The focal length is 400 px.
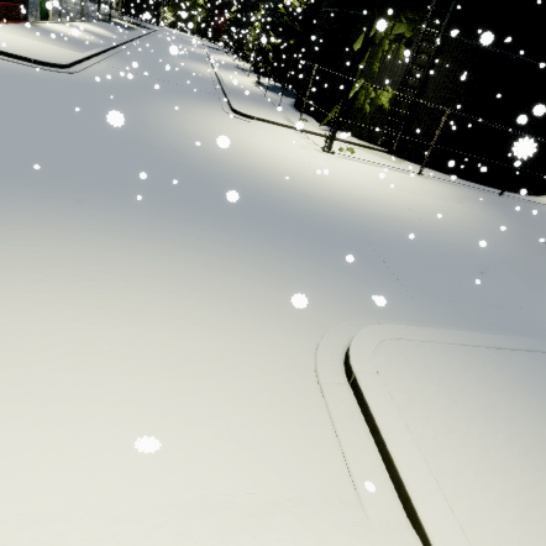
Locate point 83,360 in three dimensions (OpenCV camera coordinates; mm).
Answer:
(-2046, 928, 4421)

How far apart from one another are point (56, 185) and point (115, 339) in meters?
4.48

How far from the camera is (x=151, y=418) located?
405cm

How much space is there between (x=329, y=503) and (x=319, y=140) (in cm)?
1748

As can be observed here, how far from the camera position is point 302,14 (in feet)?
100

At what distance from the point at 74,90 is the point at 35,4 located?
771 inches

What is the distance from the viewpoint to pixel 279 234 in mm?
8610

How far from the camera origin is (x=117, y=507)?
332 cm

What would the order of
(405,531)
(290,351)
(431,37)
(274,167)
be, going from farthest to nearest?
(431,37)
(274,167)
(290,351)
(405,531)

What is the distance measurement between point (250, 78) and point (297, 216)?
31.6m

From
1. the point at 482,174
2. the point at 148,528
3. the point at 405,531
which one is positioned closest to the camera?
the point at 148,528

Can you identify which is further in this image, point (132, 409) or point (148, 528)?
point (132, 409)

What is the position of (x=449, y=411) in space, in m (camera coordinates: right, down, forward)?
(2.16, 1.68, 4.87)

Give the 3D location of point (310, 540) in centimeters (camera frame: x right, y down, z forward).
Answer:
(32, 219, 339)

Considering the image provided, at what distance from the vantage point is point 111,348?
4.66m

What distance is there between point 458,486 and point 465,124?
19583 mm

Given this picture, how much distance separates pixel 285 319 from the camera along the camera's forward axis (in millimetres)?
6027

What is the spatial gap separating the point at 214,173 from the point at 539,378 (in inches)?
340

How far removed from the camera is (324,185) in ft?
41.9

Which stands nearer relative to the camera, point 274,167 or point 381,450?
point 381,450

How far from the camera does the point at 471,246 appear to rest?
11.5 meters

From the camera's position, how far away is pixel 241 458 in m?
3.95

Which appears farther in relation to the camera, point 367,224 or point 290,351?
point 367,224
